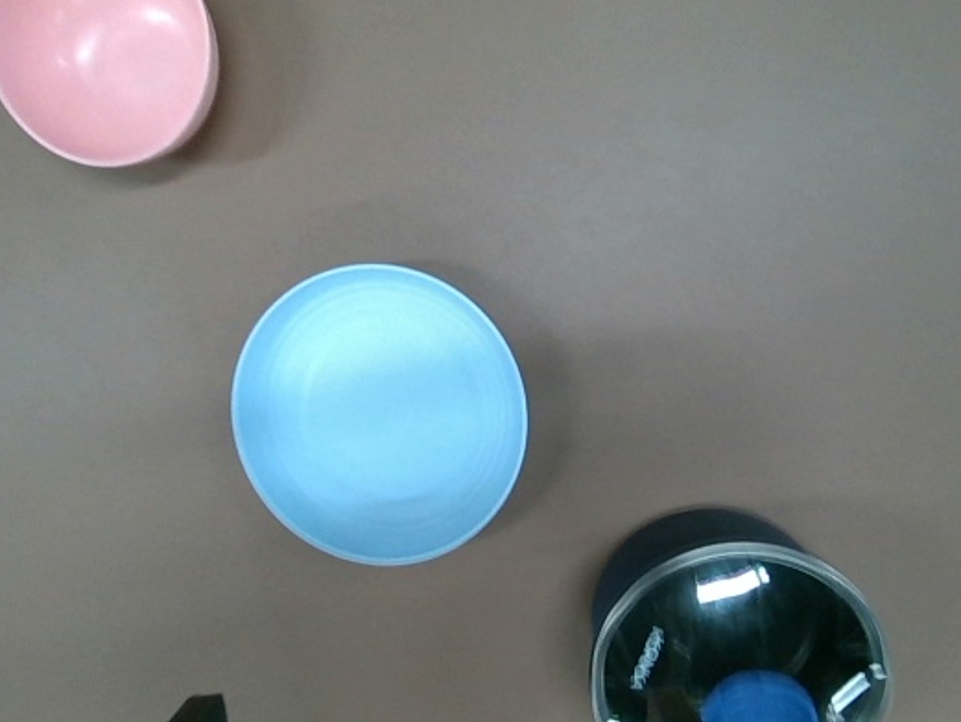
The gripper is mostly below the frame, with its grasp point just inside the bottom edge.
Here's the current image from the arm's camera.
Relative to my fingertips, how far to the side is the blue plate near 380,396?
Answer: 5.7 centimeters to the left.
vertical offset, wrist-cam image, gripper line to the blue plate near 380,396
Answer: 5.5 centimeters up.
